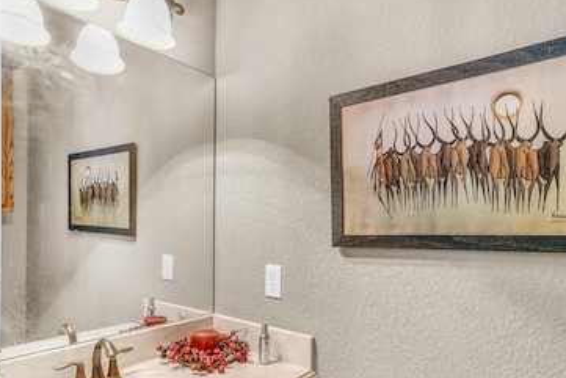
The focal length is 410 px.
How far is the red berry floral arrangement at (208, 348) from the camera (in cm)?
144.1
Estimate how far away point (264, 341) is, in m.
1.42
